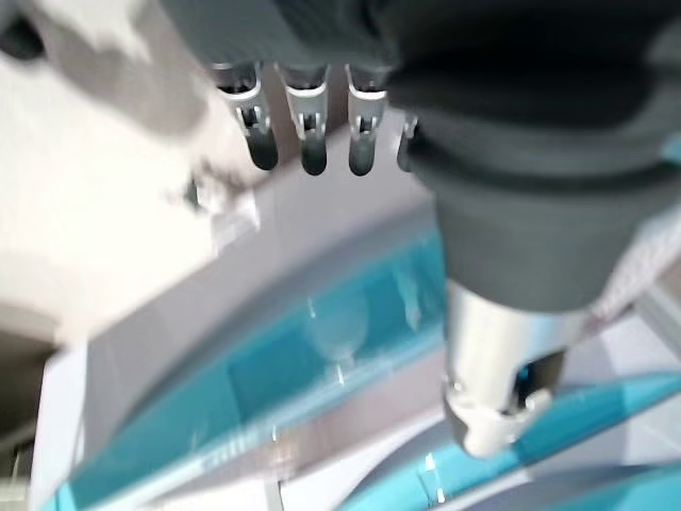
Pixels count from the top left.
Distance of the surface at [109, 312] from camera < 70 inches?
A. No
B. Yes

B.

